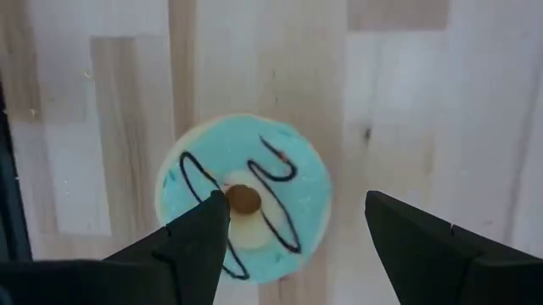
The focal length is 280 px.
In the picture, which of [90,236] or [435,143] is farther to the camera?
[90,236]

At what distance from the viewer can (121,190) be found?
0.154 m

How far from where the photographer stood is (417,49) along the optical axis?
12.9 cm

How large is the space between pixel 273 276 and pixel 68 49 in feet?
0.503

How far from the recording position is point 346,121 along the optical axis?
137 mm

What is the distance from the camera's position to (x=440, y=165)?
137 mm

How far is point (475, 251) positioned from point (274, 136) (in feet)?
0.247

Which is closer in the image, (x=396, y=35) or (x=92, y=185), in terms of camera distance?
(x=396, y=35)

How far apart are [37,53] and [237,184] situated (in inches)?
5.04

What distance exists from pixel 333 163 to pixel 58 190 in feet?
0.508

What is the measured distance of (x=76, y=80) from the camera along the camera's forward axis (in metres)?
0.144

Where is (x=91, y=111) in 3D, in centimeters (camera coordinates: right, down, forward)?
(-9.7, -2.3, 14.7)

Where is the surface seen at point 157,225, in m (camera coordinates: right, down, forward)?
(-0.065, 0.040, 0.156)

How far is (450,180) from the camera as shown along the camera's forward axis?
13.8 centimetres

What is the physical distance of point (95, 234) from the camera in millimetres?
161

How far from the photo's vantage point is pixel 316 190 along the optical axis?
0.382 ft

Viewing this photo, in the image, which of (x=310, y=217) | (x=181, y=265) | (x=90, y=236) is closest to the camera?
(x=181, y=265)

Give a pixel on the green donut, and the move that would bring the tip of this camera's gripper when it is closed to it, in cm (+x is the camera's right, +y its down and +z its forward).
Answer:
(244,207), offset (-2.3, 0.5, 1.3)
